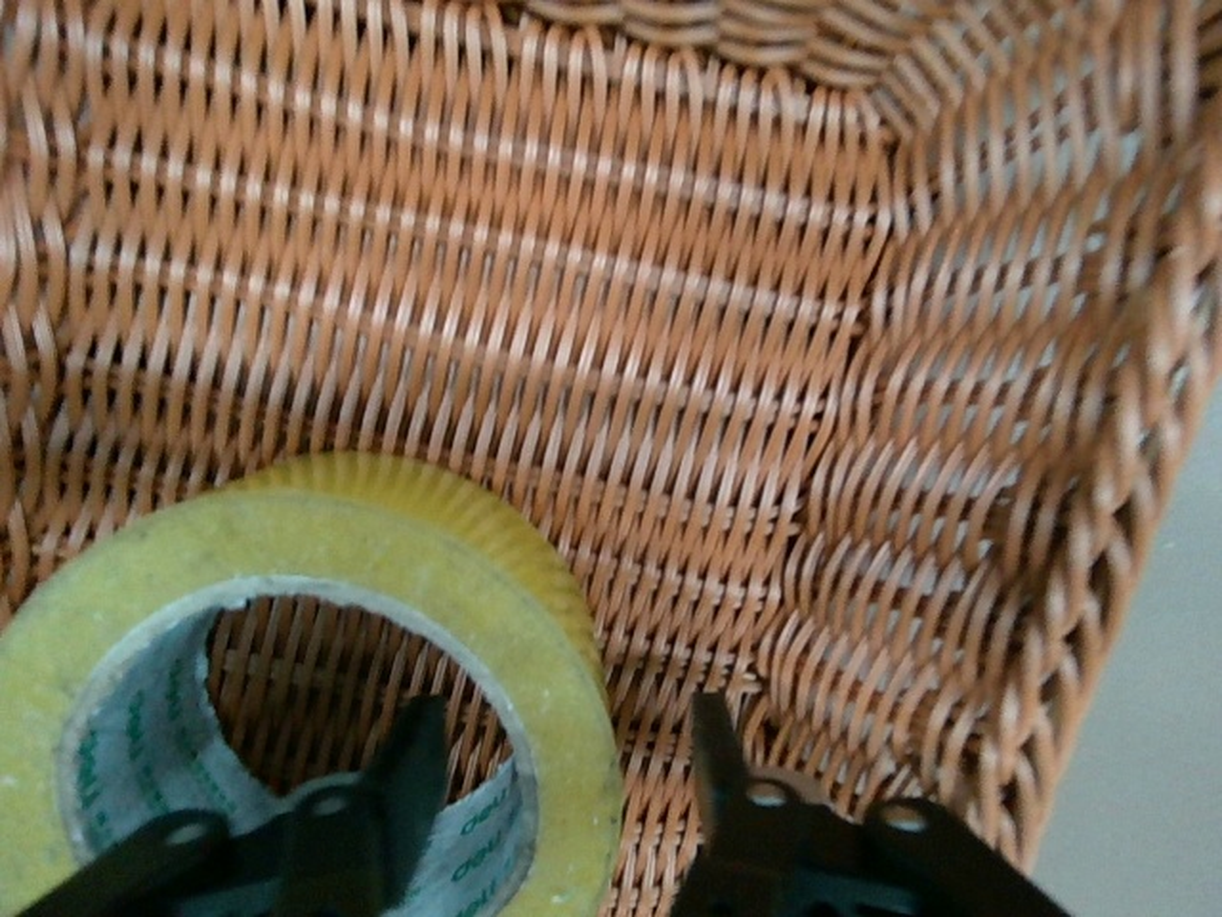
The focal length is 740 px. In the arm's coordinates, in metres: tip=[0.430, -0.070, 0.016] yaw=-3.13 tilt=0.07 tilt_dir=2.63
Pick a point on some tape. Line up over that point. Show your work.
Tape: at (306, 572)
Spot straight below the gripper: (567, 730)
Error right in the picture ≈ -0.044 m
Error up in the picture ≈ 0.046 m
Picture right, in the arm's axes = (cos(yaw), sin(yaw)) = (cos(-3.13), sin(-3.13)) = (-1.000, -0.012)
Picture up, in the arm's axes = (-sin(yaw), cos(yaw)) = (0.012, -1.000)
Move = error right * picture right + error up * picture up = -0.044 * (-1.000, -0.012) + 0.046 * (0.012, -1.000) = (0.045, -0.045) m
Target = tip + move = (0.430, -0.070) + (0.045, -0.045) = (0.475, -0.115) m
Distance to move = sqrt(0.045^2 + (-0.045)^2) = 0.064 m
Lined up before moving (within 0.02 m)? 0.064 >= 0.02, so no
